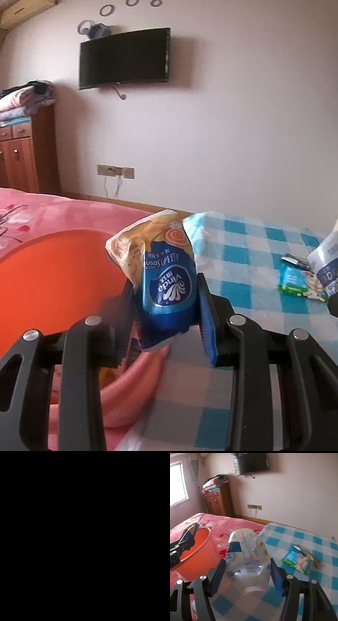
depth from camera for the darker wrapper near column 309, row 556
The depth is 28 centimetres.
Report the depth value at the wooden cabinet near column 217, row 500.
Roughly 183 centimetres.
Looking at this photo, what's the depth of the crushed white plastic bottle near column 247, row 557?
11 centimetres or so.
